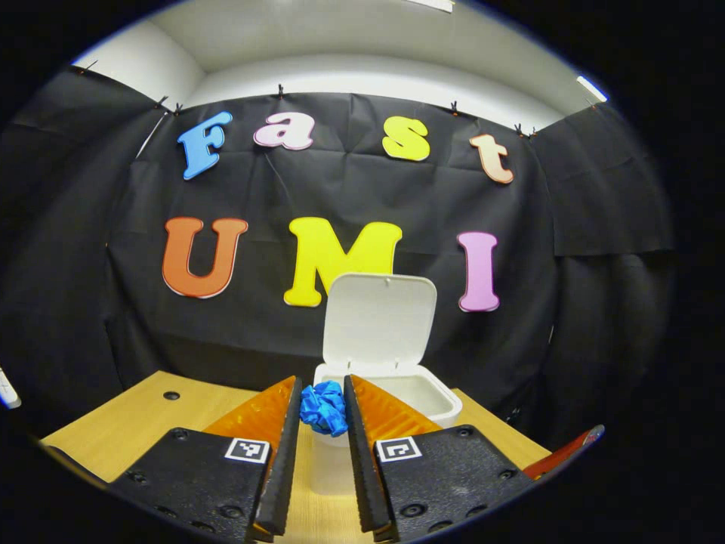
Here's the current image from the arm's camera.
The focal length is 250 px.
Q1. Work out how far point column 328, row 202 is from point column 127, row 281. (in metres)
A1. About 0.733 m.

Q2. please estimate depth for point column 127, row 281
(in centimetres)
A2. About 50.3 cm.

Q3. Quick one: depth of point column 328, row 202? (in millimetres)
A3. About 695 mm.

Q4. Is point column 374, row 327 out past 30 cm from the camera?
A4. Yes.

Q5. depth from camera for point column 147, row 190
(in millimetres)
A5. About 527 mm.

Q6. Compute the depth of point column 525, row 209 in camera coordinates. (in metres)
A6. About 0.762 m.

